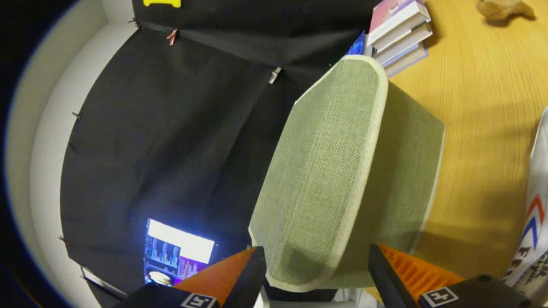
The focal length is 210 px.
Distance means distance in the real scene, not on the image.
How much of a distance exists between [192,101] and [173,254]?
2.865 feet

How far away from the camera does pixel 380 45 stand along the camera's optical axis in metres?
0.352

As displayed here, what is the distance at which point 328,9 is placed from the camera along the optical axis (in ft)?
2.037

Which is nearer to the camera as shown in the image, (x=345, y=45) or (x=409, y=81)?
(x=409, y=81)

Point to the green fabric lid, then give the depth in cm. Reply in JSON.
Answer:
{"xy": [325, 174], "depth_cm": 15.9}

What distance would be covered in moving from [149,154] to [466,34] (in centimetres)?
128.0

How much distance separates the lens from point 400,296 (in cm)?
6.3

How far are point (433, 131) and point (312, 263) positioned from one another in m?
0.234

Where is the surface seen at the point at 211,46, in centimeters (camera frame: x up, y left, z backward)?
(69.5, 39.2, -105.0)

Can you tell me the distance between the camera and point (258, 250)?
144 millimetres

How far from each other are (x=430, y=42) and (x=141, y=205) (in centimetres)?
135.4

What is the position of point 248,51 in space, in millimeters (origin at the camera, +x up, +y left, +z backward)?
(620, 165, -1015)

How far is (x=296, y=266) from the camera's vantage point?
0.480ft

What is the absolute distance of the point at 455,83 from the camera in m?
0.229

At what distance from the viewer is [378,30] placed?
35.2 centimetres

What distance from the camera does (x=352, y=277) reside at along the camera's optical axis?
17.5cm

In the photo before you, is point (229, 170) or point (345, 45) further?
point (229, 170)
